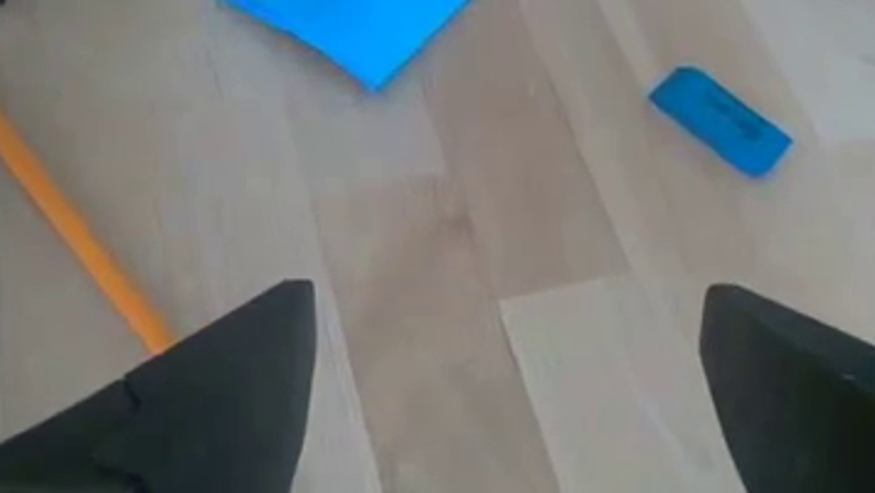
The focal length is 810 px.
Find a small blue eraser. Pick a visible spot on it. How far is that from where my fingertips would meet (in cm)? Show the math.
Where the fingertips would meet: at (513, 344), depth ≈ 10.9 cm
Small blue eraser: at (720, 122), depth ≈ 29.0 cm
Forward = object depth − fingertip depth = 29.0 − 10.9 = 18.1 cm
Right of the fingertips ≈ 9.3 cm
Down from the fingertips ≈ -4.9 cm
Distance = √(forward² + right² + down²) = √(18.1² + 9.3² + (-4.9)²) = 20.9 cm
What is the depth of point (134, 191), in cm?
25.1
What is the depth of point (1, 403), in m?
0.213
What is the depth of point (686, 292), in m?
0.261
